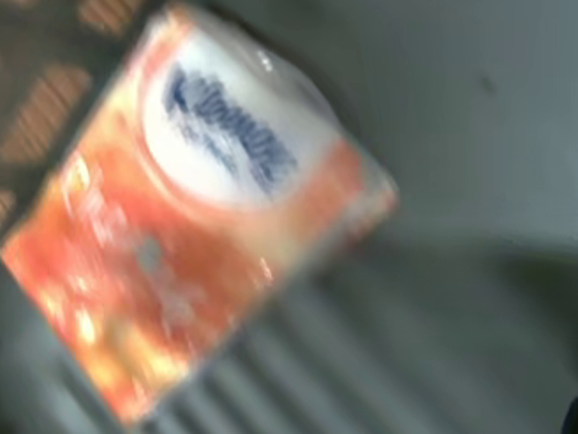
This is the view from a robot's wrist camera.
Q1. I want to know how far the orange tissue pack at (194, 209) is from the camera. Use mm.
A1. 110 millimeters.

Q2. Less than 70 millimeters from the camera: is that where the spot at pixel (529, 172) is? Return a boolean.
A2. False

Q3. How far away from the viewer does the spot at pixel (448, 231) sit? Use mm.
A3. 119 millimeters.

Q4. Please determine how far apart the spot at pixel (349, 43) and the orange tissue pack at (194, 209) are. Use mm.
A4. 48 millimeters.

